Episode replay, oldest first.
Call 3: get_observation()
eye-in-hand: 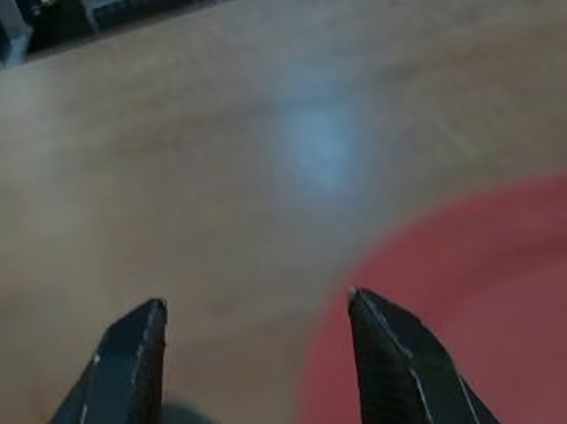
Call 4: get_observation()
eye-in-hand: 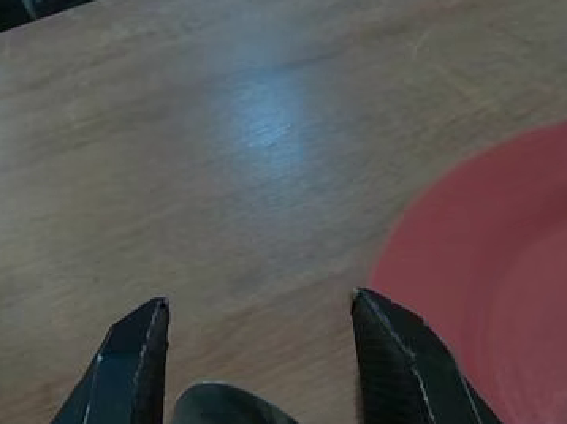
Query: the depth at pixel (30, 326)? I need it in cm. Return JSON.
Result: {"estimate_cm": 24.9}
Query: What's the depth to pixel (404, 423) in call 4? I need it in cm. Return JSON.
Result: {"estimate_cm": 8.1}
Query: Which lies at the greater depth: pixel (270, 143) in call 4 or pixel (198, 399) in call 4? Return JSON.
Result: {"estimate": "pixel (270, 143) in call 4"}
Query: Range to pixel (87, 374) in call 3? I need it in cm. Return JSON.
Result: {"estimate_cm": 8.2}
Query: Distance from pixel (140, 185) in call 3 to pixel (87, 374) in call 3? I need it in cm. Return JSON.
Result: {"estimate_cm": 29.8}
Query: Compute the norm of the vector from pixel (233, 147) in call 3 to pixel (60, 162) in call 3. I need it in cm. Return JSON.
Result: {"estimate_cm": 12.3}
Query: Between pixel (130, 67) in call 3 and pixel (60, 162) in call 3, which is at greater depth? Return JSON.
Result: {"estimate": "pixel (130, 67) in call 3"}
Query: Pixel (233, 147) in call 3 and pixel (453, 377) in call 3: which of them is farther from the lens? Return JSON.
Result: {"estimate": "pixel (233, 147) in call 3"}
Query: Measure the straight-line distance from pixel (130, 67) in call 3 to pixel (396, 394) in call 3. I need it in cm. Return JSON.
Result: {"estimate_cm": 48.7}
